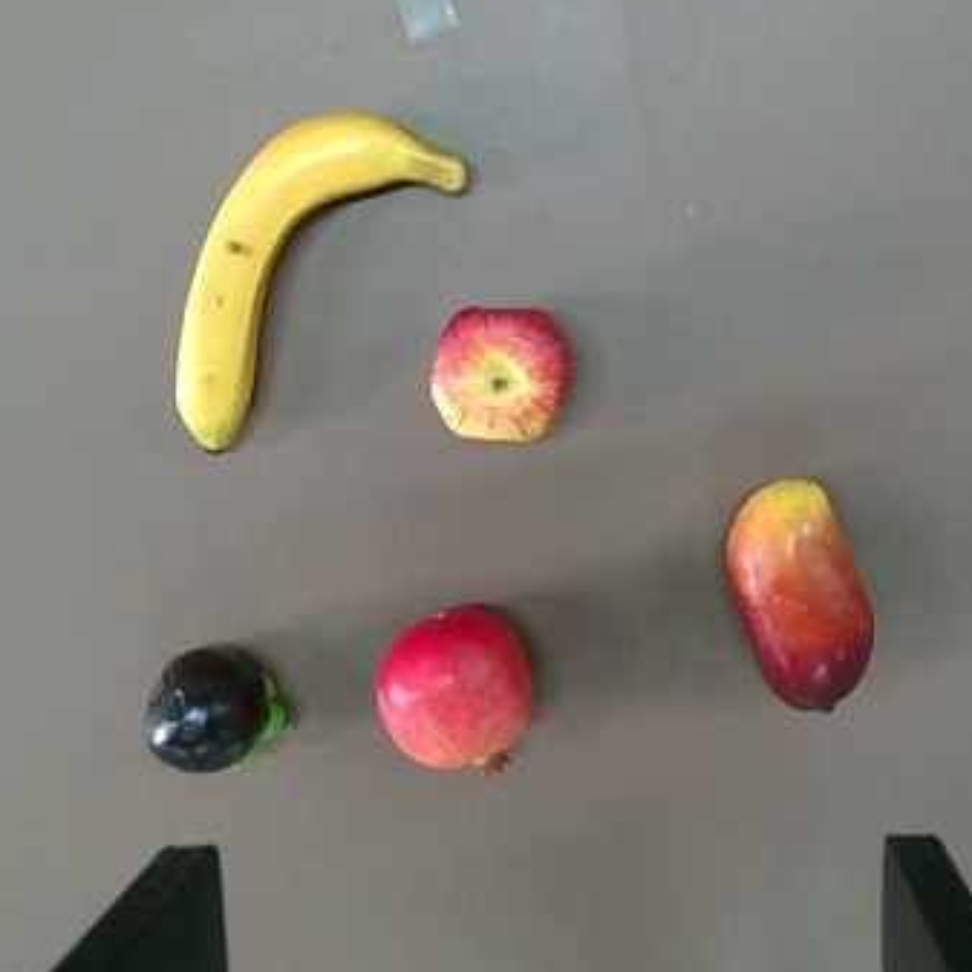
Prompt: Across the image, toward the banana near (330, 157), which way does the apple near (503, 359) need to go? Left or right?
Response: left

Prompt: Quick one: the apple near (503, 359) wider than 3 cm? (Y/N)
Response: Y

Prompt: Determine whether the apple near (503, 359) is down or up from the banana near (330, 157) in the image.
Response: down

